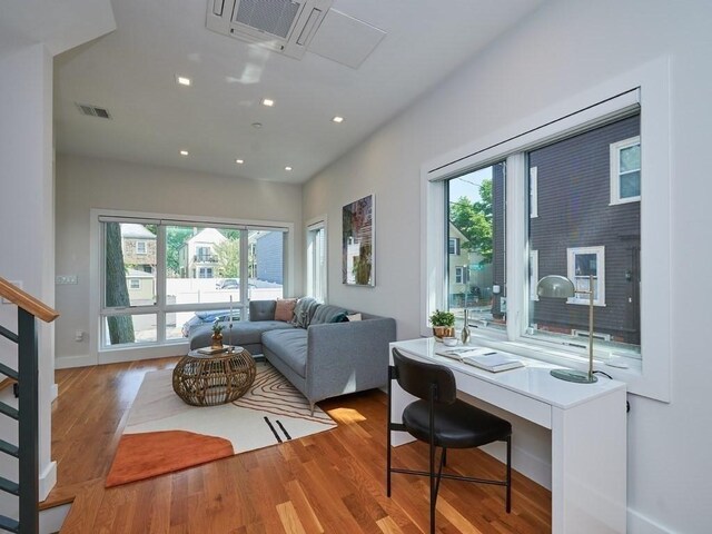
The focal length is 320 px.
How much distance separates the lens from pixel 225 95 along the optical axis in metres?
2.83

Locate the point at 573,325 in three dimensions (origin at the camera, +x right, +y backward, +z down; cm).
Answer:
(123, -184, 33)

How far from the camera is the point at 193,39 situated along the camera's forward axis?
7.06 feet

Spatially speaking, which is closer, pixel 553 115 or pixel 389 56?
pixel 553 115

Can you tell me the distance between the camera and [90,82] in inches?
104

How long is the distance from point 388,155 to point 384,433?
2573 mm

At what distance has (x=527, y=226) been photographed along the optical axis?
82.1 inches

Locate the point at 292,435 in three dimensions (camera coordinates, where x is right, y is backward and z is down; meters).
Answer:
(-0.49, -2.48, 1.29)

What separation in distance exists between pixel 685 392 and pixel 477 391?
0.81m

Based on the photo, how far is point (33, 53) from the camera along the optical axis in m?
1.82

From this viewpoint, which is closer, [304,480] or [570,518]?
[570,518]

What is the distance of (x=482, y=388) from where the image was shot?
64.2 inches

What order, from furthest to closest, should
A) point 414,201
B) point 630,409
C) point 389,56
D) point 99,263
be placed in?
1. point 99,263
2. point 414,201
3. point 389,56
4. point 630,409

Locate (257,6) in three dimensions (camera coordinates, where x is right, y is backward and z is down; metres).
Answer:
(-0.56, -1.85, -1.49)

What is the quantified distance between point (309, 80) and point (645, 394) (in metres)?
2.90

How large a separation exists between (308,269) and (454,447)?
4.27 meters

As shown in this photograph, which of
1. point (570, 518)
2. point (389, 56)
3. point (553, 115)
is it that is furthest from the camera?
point (389, 56)

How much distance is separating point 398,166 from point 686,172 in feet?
7.07

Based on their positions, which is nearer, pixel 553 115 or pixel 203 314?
pixel 553 115

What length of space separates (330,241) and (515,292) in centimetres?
293

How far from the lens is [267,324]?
4594 millimetres

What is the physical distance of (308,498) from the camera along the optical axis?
1.79 meters

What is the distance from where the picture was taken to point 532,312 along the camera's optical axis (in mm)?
2070
